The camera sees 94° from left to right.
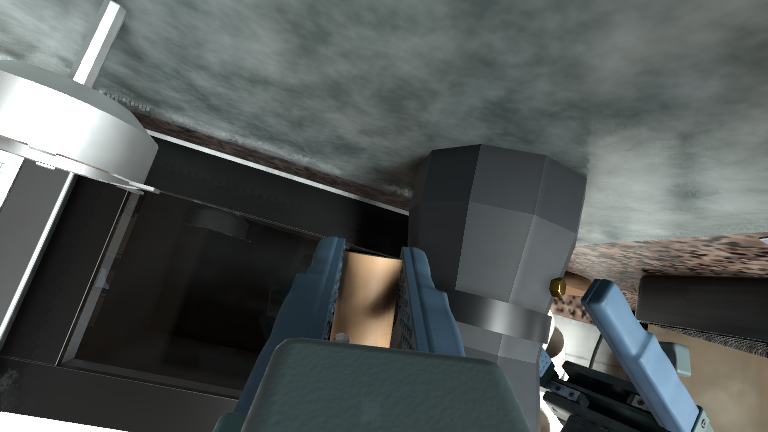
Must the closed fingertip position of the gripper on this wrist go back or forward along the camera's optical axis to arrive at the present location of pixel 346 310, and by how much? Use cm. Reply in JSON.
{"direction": "back", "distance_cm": 2.6}

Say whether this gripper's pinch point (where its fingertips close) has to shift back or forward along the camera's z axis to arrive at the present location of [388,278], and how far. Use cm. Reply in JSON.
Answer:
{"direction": "back", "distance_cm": 2.4}

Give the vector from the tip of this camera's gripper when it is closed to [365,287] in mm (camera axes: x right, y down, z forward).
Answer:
(-1, 8, -27)

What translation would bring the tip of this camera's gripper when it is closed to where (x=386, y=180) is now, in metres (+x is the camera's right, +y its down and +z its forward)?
(0.008, -0.047, 0.114)

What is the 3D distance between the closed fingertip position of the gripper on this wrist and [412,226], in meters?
0.052

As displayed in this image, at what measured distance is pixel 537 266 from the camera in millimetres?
173

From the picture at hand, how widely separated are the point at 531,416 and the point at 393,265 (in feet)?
0.324

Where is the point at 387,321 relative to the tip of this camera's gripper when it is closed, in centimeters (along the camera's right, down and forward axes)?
(0.7, 2.2, -2.3)

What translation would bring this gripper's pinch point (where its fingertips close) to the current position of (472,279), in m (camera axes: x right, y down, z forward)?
(0.048, 0.011, 0.005)

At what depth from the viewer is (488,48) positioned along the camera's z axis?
0.374ft

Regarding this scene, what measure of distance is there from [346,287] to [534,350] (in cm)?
10.0

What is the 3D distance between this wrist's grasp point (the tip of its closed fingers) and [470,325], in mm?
56

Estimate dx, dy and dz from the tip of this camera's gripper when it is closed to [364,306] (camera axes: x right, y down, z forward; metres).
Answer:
(-0.002, 0.015, -0.028)

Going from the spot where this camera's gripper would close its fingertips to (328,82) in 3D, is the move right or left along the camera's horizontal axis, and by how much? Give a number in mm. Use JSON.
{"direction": "left", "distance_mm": 19}

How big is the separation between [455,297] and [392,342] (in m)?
0.050

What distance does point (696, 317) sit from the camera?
0.321m

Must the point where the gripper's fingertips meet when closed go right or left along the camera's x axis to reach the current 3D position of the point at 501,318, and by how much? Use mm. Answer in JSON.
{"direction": "right", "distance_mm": 60}

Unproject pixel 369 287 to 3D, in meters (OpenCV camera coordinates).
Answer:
(-0.006, 0.028, 0.141)

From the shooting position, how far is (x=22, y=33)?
192 mm

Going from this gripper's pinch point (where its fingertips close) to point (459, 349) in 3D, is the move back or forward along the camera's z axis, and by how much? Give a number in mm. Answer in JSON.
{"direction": "back", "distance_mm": 67}
